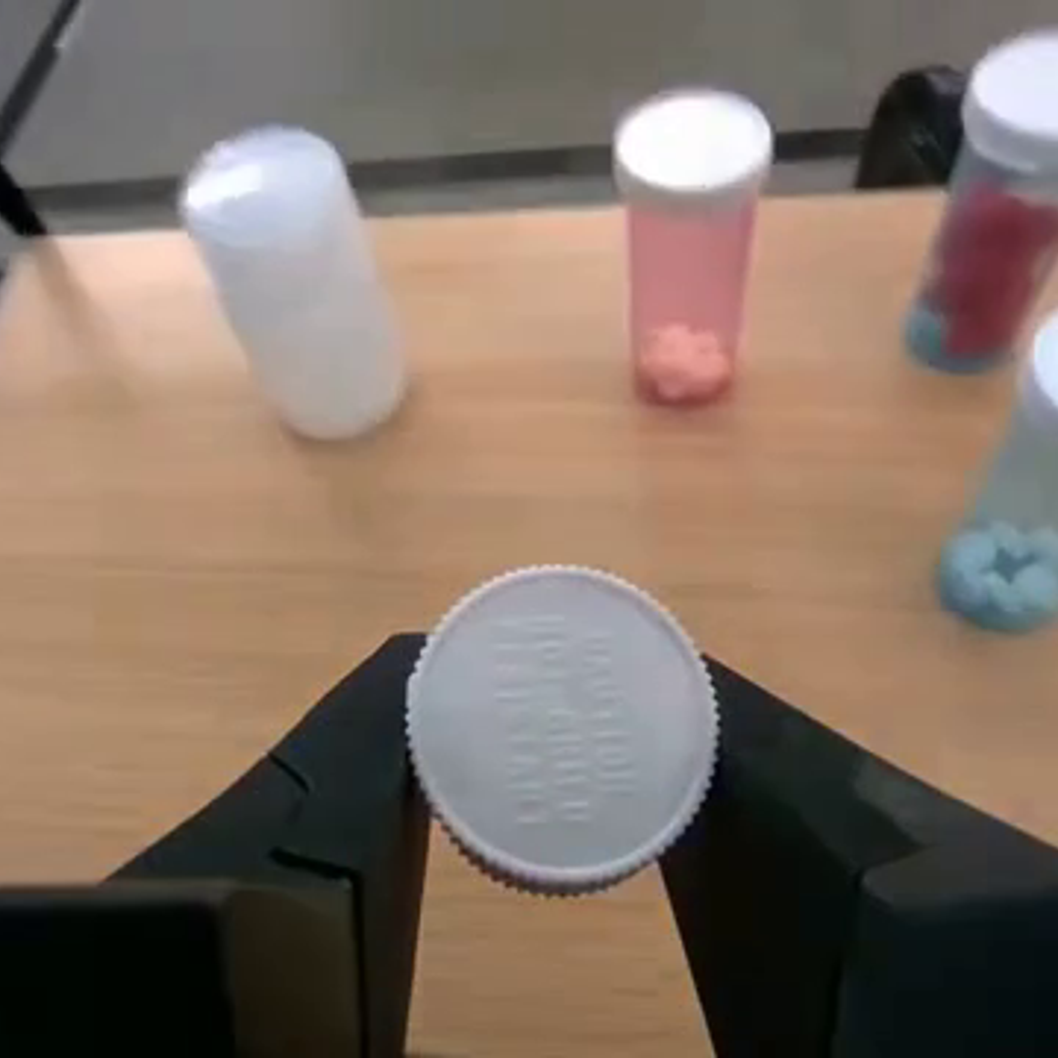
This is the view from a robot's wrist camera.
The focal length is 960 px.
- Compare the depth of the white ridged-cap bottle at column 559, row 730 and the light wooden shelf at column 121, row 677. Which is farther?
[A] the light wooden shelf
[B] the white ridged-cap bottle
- A
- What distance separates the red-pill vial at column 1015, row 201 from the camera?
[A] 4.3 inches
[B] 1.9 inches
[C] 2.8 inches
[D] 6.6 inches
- D
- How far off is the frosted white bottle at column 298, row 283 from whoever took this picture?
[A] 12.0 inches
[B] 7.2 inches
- B
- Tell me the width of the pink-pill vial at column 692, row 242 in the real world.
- 0.9 inches
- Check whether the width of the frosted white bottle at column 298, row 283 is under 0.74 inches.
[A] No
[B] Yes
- A
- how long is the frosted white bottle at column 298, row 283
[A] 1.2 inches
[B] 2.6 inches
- B
